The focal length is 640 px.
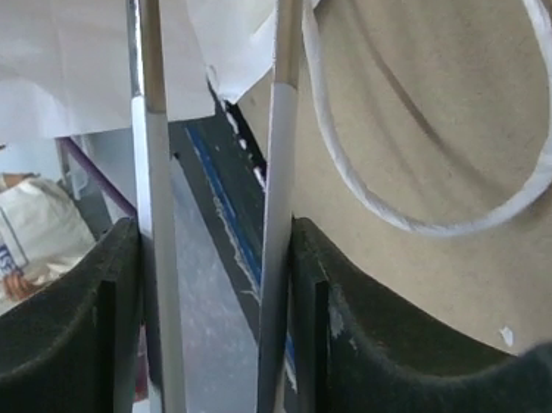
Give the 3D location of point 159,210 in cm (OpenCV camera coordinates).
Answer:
(-2.4, 0.1, 13.1)

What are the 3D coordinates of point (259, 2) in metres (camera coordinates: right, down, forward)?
(-0.007, -0.079, 0.240)

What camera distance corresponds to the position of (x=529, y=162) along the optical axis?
0.15 metres

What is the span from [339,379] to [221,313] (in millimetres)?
369

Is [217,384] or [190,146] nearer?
[190,146]

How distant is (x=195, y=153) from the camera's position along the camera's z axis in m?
0.39

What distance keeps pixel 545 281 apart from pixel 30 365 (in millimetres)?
131

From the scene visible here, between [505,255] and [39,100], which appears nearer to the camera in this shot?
[505,255]

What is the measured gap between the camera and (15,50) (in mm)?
235

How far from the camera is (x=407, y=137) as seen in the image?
7.59 inches

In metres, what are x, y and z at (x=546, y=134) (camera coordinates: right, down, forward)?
(0.059, -0.016, 0.143)

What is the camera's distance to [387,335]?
81 mm

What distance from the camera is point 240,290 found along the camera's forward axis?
14.85 inches

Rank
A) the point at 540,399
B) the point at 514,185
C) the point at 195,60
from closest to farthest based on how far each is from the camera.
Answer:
the point at 540,399
the point at 514,185
the point at 195,60

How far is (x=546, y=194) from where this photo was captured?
149 millimetres

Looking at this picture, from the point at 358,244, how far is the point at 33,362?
18.9 cm

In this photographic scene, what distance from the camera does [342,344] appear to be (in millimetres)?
82

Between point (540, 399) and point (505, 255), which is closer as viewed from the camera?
point (540, 399)

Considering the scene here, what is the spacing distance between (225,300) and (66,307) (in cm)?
34.2

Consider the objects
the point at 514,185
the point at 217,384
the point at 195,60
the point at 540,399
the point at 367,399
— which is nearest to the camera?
the point at 540,399

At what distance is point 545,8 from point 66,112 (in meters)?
0.18

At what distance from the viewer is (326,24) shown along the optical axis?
214 millimetres

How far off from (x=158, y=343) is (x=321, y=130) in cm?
11.3
